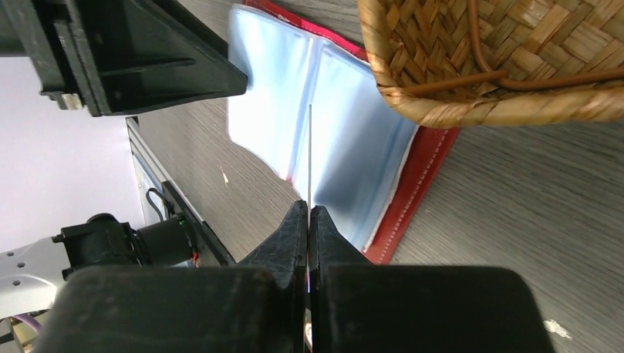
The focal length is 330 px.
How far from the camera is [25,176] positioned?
57.9 centimetres

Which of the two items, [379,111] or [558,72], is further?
[379,111]

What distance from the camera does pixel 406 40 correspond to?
8.8 centimetres

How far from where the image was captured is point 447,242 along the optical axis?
15.1 centimetres

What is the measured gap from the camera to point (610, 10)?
8.7 centimetres

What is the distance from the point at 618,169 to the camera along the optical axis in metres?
0.097

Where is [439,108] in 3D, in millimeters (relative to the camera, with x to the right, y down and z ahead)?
(27, -15, 70)

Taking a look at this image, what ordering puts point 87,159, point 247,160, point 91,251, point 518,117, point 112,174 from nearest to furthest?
point 518,117, point 247,160, point 91,251, point 87,159, point 112,174

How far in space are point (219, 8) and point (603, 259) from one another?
272 millimetres

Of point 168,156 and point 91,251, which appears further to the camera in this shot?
point 168,156

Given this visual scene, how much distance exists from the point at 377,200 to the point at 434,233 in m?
0.031

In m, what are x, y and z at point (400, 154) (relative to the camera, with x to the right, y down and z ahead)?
(0.039, -0.010, 0.148)

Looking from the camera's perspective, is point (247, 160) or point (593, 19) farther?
point (247, 160)

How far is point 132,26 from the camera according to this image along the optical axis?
0.554 feet

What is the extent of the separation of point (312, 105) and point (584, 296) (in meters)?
0.142

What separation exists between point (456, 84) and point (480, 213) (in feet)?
0.208

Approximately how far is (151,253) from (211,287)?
1.418ft

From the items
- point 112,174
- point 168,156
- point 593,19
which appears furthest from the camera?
point 112,174

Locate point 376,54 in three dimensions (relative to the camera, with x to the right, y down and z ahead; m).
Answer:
(0.015, -0.029, 0.079)

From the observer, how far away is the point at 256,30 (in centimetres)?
19.0

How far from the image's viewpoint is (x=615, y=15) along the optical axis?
0.285ft

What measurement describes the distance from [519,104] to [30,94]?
68.3cm

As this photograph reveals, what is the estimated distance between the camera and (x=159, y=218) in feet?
1.912
